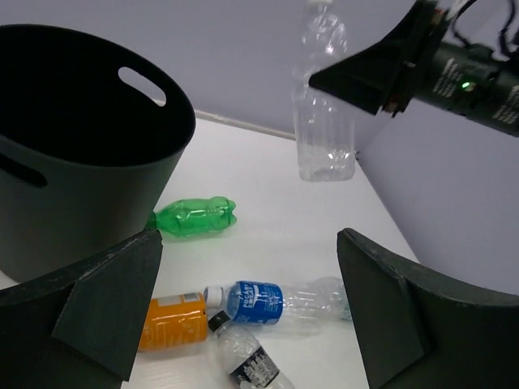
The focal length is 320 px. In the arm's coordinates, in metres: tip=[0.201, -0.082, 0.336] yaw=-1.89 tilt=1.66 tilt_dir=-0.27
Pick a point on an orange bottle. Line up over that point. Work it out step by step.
Orange bottle: pixel (175, 322)
Where the gripper would land: below the picture
Gap right in the picture ≈ 0.035 m
Gap up in the picture ≈ 0.067 m
Picture right, in the arm's axes = (cos(yaw), sin(yaw)) = (cos(-1.89), sin(-1.89)) = (-0.314, -0.949)
Picture up, in the arm's axes = (-sin(yaw), cos(yaw)) = (0.949, -0.314)
Move = gap right × picture right + gap up × picture up = 0.035 × (-0.314, -0.949) + 0.067 × (0.949, -0.314) = (0.053, -0.054) m
Goal = tip + move = (0.201, -0.082) + (0.053, -0.054) = (0.254, -0.136) m
Distance to move = √(0.053² + (-0.054)²) = 0.076 m
Lined up before the move (within 0.02 m)? 0.076 ≥ 0.02, so no
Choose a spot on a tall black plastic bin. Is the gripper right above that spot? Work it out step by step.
Tall black plastic bin: pixel (91, 150)
Where the gripper would land: below the picture
Gap right in the picture ≈ -0.130 m
Gap up in the picture ≈ 0.251 m
Picture right, in the arm's axes = (cos(yaw), sin(yaw)) = (cos(-1.89), sin(-1.89)) = (-0.314, -0.949)
Picture up, in the arm's axes = (-sin(yaw), cos(yaw)) = (0.949, -0.314)
Move = gap right × picture right + gap up × picture up = -0.130 × (-0.314, -0.949) + 0.251 × (0.949, -0.314) = (0.279, 0.045) m
Goal = tip + move = (0.201, -0.082) + (0.279, 0.045) = (0.480, -0.037) m
Distance to move = √(0.279² + 0.045²) = 0.283 m
Lined up (within 0.02 m)? 0.283 ≥ 0.02, so no
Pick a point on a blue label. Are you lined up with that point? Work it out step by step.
Blue label: pixel (256, 301)
Where the gripper would land: below the picture
Gap right in the picture ≈ 0.146 m
Gap up in the picture ≈ 0.122 m
Picture right, in the arm's axes = (cos(yaw), sin(yaw)) = (cos(-1.89), sin(-1.89)) = (-0.314, -0.949)
Picture up, in the arm's axes = (-sin(yaw), cos(yaw)) = (0.949, -0.314)
Move = gap right × picture right + gap up × picture up = 0.146 × (-0.314, -0.949) + 0.122 × (0.949, -0.314) = (0.070, -0.177) m
Goal = tip + move = (0.201, -0.082) + (0.070, -0.177) = (0.271, -0.259) m
Distance to move = √(0.070² + (-0.177)²) = 0.190 m
Lined up (within 0.02 m)? 0.190 ≥ 0.02, so no
